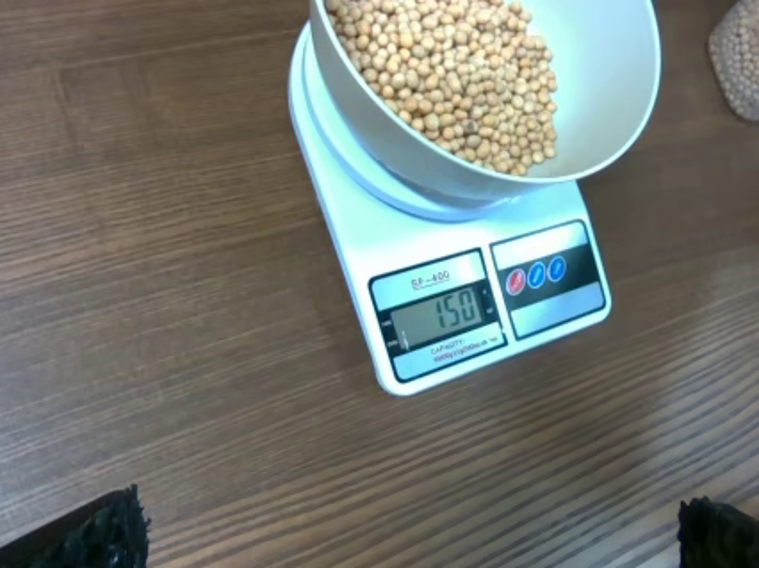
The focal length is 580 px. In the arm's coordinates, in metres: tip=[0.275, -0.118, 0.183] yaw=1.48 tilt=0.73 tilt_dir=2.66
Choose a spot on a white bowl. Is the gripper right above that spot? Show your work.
White bowl: pixel (601, 34)
Spot straight below the gripper: (290, 472)
Error right in the image ~ 0.134 m
Error up in the image ~ 0.222 m
Image right, in the arm's axes = (cos(yaw), sin(yaw)) = (cos(1.48), sin(1.48)) = (0.091, 0.996)
Image up, in the arm's axes = (-sin(yaw), cos(yaw)) = (-0.996, 0.091)
Move = error right * image right + error up * image up = 0.134 * (0.091, 0.996) + 0.222 * (-0.996, 0.091) = (-0.209, 0.154) m
Target = tip + move = (0.275, -0.118) + (-0.209, 0.154) = (0.066, 0.036) m
Distance to move = sqrt((-0.209)**2 + 0.154**2) = 0.260 m
Lined up (within 0.02 m)? 0.260 >= 0.02, so no
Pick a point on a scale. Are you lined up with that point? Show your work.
Scale: pixel (474, 275)
Spot straight below the gripper: (290, 472)
Error right in the image ~ 0.088 m
Error up in the image ~ 0.103 m
Image right, in the arm's axes = (cos(yaw), sin(yaw)) = (cos(1.48), sin(1.48)) = (0.091, 0.996)
Image up, in the arm's axes = (-sin(yaw), cos(yaw)) = (-0.996, 0.091)
Move = error right * image right + error up * image up = 0.088 * (0.091, 0.996) + 0.103 * (-0.996, 0.091) = (-0.095, 0.097) m
Target = tip + move = (0.275, -0.118) + (-0.095, 0.097) = (0.180, -0.021) m
Distance to move = sqrt((-0.095)**2 + 0.097**2) = 0.136 m
Lined up (within 0.02 m)? 0.136 >= 0.02, so no
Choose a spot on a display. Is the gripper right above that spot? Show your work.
Display: pixel (448, 312)
Spot straight below the gripper: (290, 472)
Error right in the image ~ 0.073 m
Error up in the image ~ 0.082 m
Image right, in the arm's axes = (cos(yaw), sin(yaw)) = (cos(1.48), sin(1.48)) = (0.091, 0.996)
Image up, in the arm's axes = (-sin(yaw), cos(yaw)) = (-0.996, 0.091)
Move = error right * image right + error up * image up = 0.073 * (0.091, 0.996) + 0.082 * (-0.996, 0.091) = (-0.075, 0.080) m
Target = tip + move = (0.275, -0.118) + (-0.075, 0.080) = (0.200, -0.038) m
Distance to move = sqrt((-0.075)**2 + 0.080**2) = 0.110 m
Lined up (within 0.02 m)? 0.110 >= 0.02, so no
